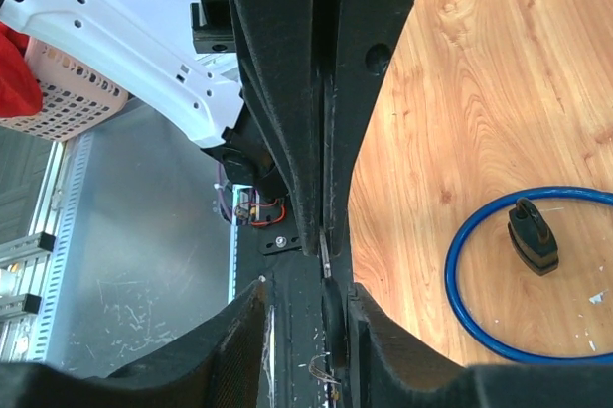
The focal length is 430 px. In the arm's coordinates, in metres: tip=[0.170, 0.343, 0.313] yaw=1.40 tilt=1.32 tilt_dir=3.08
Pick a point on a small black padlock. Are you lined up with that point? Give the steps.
Small black padlock: at (532, 237)
Going straight down, the gripper lands at: (443, 381)
Error right in the picture ≈ 0.096 m
Error up in the picture ≈ 0.110 m
Picture right, in the arm's axes = (cos(yaw), sin(yaw)) = (cos(1.40), sin(1.40)) = (0.170, 0.985)
Picture up, in the arm's axes = (-sin(yaw), cos(yaw)) = (-0.985, 0.170)
Move = error right · picture right + error up · picture up = 0.096 · (0.170, 0.985) + 0.110 · (-0.985, 0.170) = (-0.092, 0.113) m
New position = tip + move = (0.170, 0.343) + (-0.092, 0.113) = (0.078, 0.456) m
Distance to move = √((-0.092)² + 0.113²) = 0.146 m
Lined up (within 0.02 m)? 0.146 ≥ 0.02, so no
